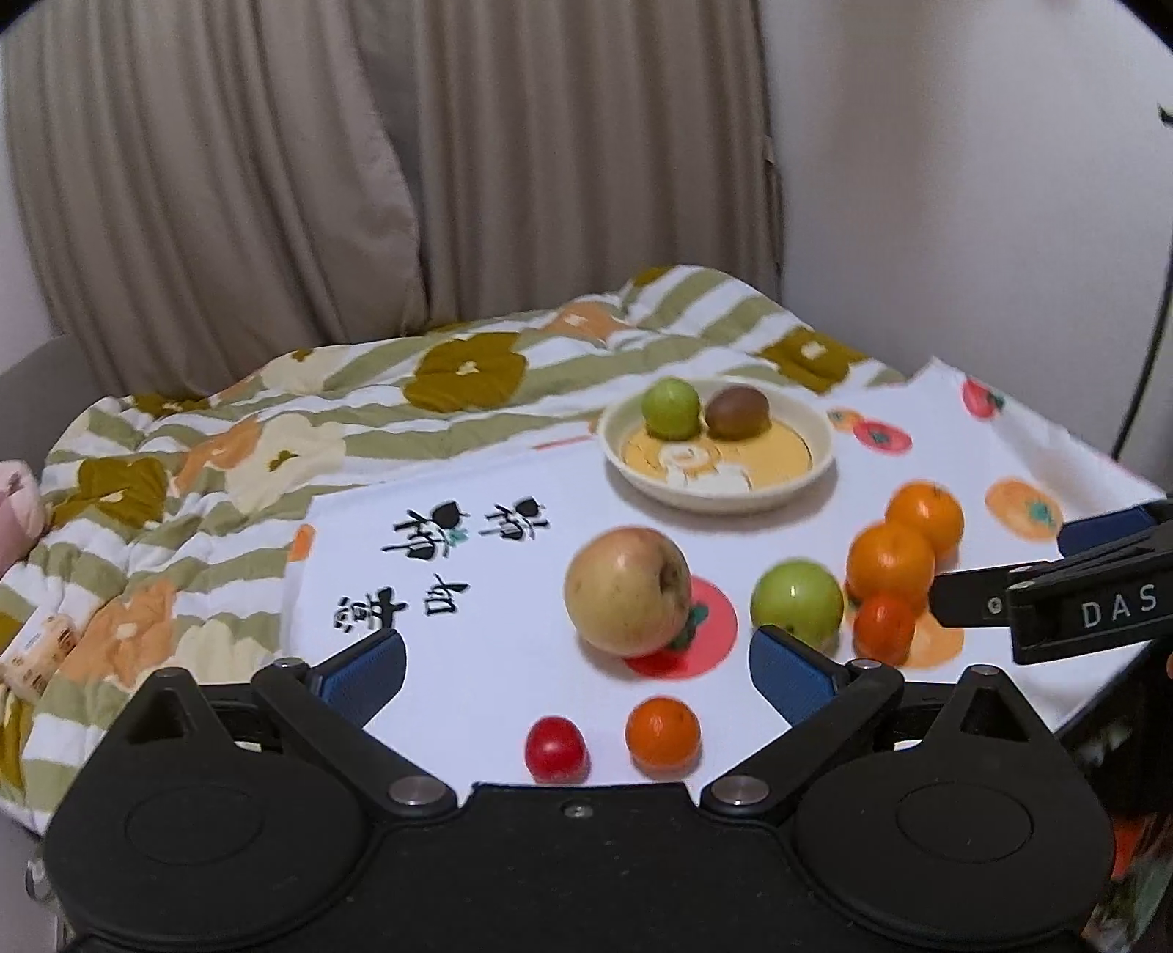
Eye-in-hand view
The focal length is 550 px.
The real width of the big yellow-red apple is roughly 7 centimetres.
